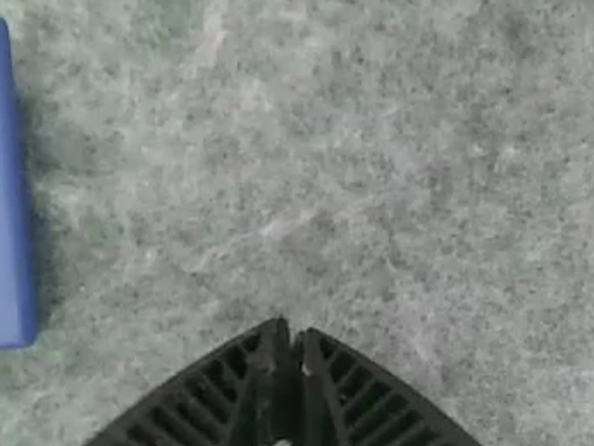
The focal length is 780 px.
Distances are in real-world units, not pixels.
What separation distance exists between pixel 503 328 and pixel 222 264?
0.050 meters

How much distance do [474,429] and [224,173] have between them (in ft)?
0.203

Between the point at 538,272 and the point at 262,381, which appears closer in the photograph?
the point at 262,381

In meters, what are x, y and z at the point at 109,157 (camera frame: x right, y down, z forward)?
(-0.030, -0.010, 0.125)

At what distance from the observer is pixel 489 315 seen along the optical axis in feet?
0.446

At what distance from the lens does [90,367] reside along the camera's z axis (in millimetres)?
126

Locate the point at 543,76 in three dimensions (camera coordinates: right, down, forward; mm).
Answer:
(43, -26, 136)

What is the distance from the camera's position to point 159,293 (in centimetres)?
12.7

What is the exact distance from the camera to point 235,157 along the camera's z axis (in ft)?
0.420

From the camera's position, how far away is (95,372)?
4.95 inches

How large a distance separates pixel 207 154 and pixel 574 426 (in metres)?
0.081

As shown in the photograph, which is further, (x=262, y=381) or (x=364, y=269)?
(x=364, y=269)

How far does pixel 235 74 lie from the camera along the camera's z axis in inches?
5.03

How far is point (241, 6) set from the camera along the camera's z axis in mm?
128

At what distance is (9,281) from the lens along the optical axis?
11.6cm

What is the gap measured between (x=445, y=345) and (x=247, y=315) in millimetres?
35

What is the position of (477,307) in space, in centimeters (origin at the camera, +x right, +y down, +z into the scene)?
(3.2, 1.5, 13.6)

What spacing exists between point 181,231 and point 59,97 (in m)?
0.028

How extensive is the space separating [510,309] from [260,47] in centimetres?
6.2

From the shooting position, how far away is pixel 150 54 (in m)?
0.126

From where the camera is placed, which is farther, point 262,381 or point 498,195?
point 498,195
